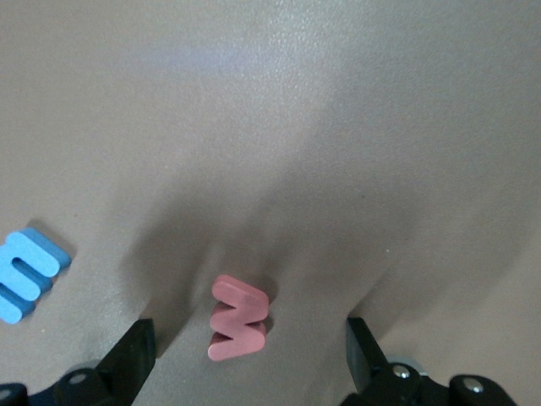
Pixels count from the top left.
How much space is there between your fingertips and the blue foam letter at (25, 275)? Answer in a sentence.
From the fingertips, the distance to the blue foam letter at (25, 275) comes to 10 centimeters.
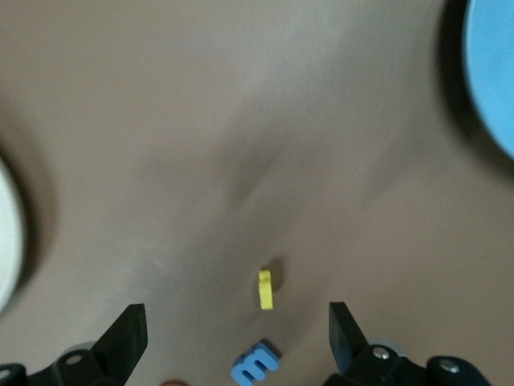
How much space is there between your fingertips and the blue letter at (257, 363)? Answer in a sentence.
From the fingertips, the distance to the blue letter at (257, 363) comes to 11 centimeters.
